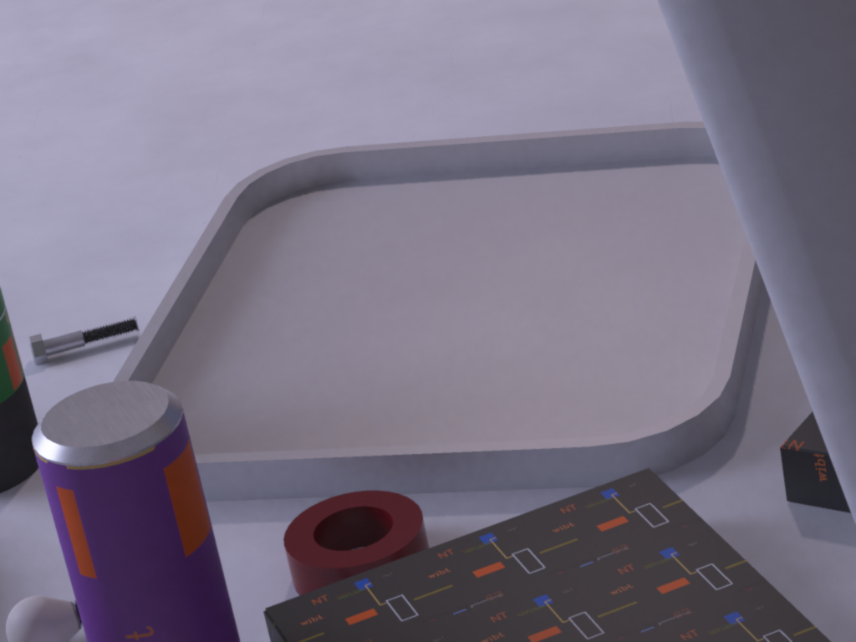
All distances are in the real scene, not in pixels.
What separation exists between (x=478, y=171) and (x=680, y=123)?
0.350 ft

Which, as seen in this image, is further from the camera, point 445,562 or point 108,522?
point 445,562

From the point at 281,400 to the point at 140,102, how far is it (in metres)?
0.402

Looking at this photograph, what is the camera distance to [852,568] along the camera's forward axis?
101.0cm

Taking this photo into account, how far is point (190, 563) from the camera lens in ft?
3.086

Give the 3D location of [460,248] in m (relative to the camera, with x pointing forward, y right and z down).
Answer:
(1.303, 0.016, -0.035)

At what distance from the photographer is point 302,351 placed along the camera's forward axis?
1236mm

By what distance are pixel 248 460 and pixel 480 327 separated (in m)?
0.153

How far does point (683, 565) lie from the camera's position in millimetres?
986

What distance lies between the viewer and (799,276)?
0.566 m

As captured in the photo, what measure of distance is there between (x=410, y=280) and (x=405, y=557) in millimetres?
279

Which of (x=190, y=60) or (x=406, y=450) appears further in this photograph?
(x=190, y=60)

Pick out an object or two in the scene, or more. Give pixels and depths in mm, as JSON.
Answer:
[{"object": "tray", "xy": [461, 316], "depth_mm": 1239}]

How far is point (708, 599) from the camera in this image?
96.4cm

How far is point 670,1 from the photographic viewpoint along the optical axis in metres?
0.542

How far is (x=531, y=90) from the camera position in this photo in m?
1.468

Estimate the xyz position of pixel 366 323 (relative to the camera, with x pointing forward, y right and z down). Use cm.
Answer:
(124.9, -2.8, 0.1)

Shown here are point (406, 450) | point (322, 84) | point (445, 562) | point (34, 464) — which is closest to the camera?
point (445, 562)
